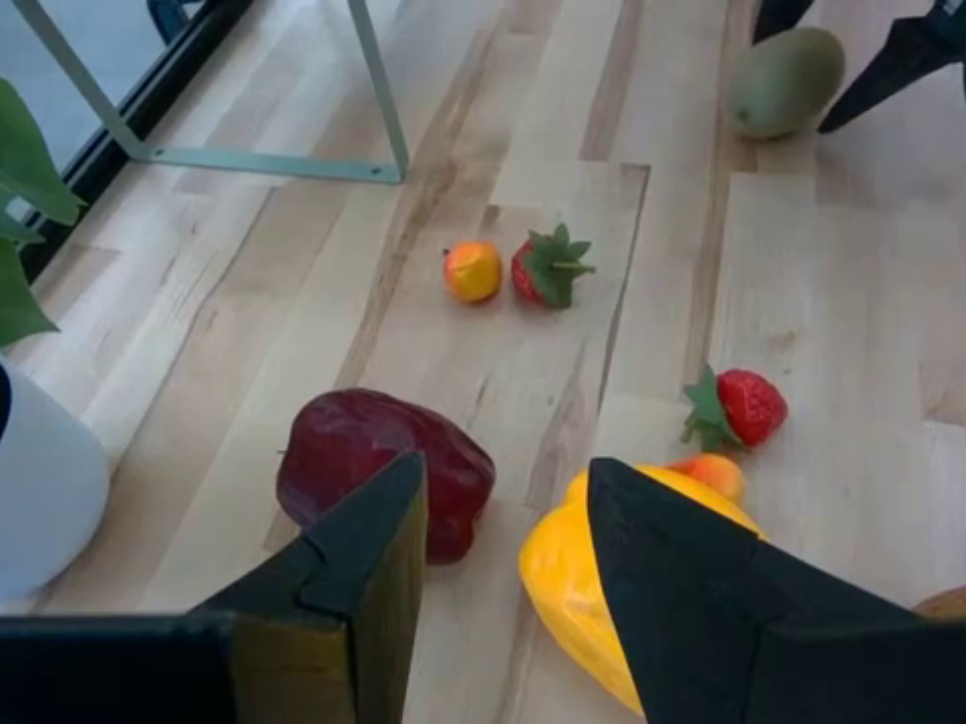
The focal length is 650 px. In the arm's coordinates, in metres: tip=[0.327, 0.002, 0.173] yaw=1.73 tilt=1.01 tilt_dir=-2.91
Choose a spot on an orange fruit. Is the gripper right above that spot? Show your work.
Orange fruit: pixel (471, 262)
Going straight down, the gripper lands at: (530, 689)
Gap right in the image ≈ -0.013 m
Gap up in the image ≈ 0.188 m
Image right, in the arm's axes = (cos(yaw), sin(yaw)) = (cos(1.73), sin(1.73)) = (-0.159, 0.987)
Image up, in the arm's axes = (-sin(yaw), cos(yaw)) = (-0.987, -0.159)
Move = gap right × image right + gap up × image up = -0.013 × (-0.159, 0.987) + 0.188 × (-0.987, -0.159) = (-0.183, -0.043) m
Goal = tip + move = (0.327, 0.002) + (-0.183, -0.043) = (0.144, -0.041) m
Length of the move = √((-0.183)² + (-0.043)²) = 0.188 m
Lined up (within 0.02 m)? 0.188 ≥ 0.02, so no
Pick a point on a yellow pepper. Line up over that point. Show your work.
Yellow pepper: pixel (556, 556)
Going straight down, the gripper lands at: (530, 689)
Gap right in the image ≈ 0.012 m
Gap up in the image ≈ 0.027 m
Image right, in the arm's axes = (cos(yaw), sin(yaw)) = (cos(1.73), sin(1.73)) = (-0.159, 0.987)
Image up, in the arm's axes = (-sin(yaw), cos(yaw)) = (-0.987, -0.159)
Move = gap right × image right + gap up × image up = 0.012 × (-0.159, 0.987) + 0.027 × (-0.987, -0.159) = (-0.029, 0.008) m
Goal = tip + move = (0.327, 0.002) + (-0.029, 0.008) = (0.298, 0.010) m
Length of the move = √((-0.029)² + 0.008²) = 0.030 m
Lined up already (within 0.02 m)? 0.030 ≥ 0.02, so no
